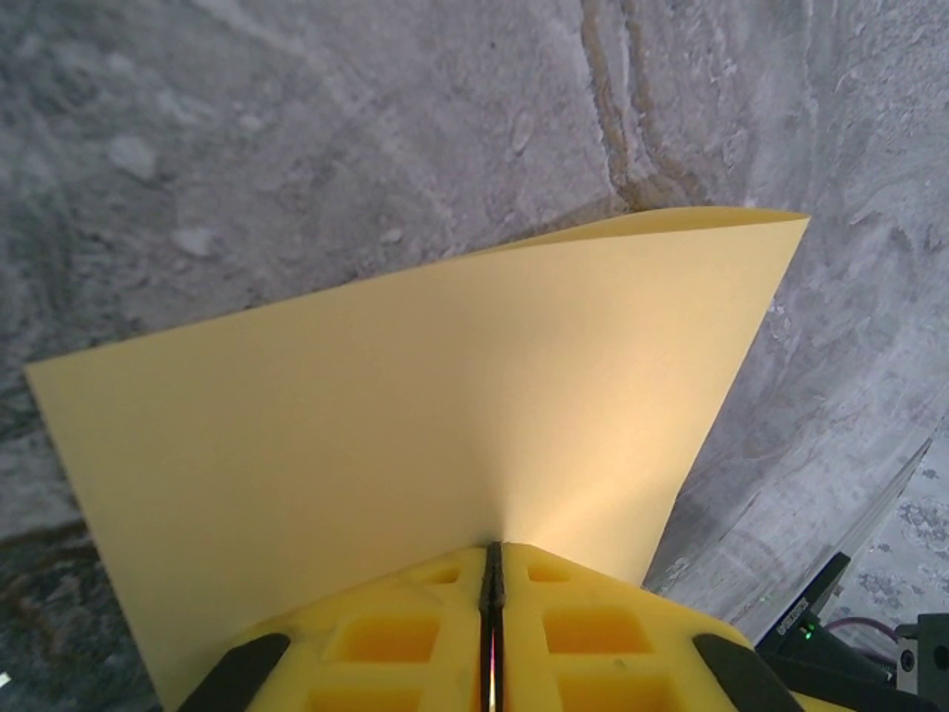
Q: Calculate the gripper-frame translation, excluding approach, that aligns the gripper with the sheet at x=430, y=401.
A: In the plane at right angles to the fingers, the tool must move to align with the sheet at x=430, y=401 by 7mm left and 39mm up.
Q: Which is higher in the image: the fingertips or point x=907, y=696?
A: In the image, the fingertips appear higher than point x=907, y=696.
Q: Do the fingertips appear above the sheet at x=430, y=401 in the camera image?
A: No.
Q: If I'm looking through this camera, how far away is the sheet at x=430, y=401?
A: By my estimate, the sheet at x=430, y=401 is 66mm from the camera.
